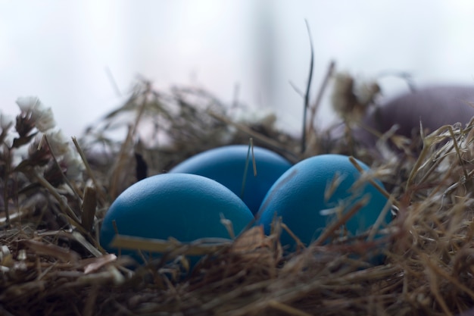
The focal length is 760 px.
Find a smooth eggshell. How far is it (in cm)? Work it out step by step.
Pixel: (174, 210)
Endpoints: (104, 217), (245, 205)
Size in the image = √((245 − 104)² + (217 − 205)²) = 142 px
True size ≈ 5.1 cm
Distance = focal length × true size ÷ size in the image = 760 × 5.1 ÷ 142 = 27.3 cm
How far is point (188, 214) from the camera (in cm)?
27.1
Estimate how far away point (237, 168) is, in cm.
33.3
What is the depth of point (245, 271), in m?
0.25
